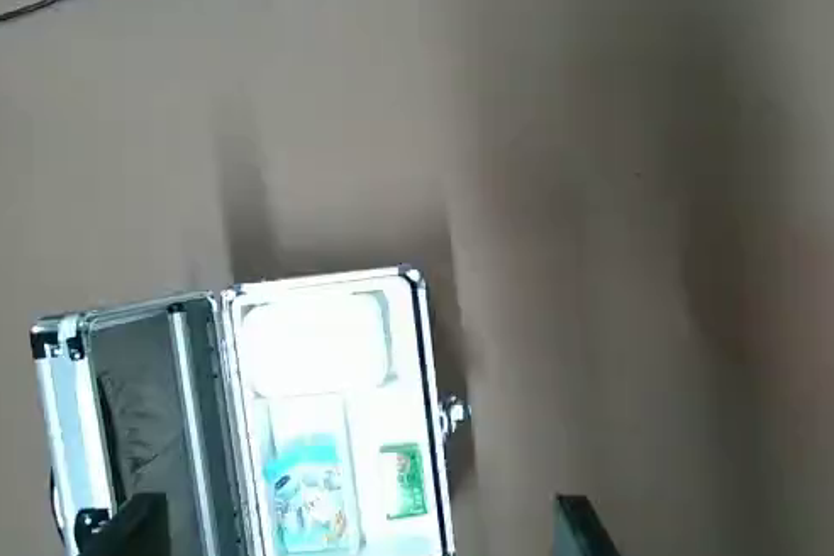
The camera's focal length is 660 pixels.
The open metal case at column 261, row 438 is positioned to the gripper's left.
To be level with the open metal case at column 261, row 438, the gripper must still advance 37.7 cm.
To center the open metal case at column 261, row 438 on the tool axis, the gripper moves 11.3 cm left and 12.0 cm down.
